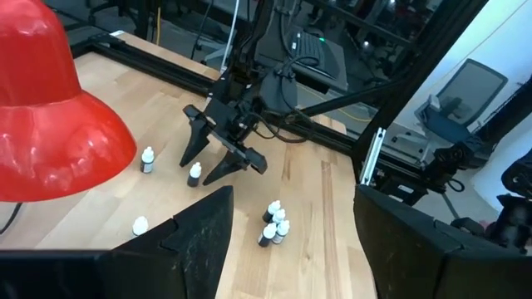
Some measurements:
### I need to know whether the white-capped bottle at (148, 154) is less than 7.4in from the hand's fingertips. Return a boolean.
false

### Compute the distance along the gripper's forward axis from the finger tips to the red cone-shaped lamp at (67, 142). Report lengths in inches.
~3.8in

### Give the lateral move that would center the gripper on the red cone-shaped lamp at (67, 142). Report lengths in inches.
left 6.5in

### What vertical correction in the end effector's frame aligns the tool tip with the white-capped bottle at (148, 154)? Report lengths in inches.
down 3.7in

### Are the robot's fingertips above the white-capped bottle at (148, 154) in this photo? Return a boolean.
false

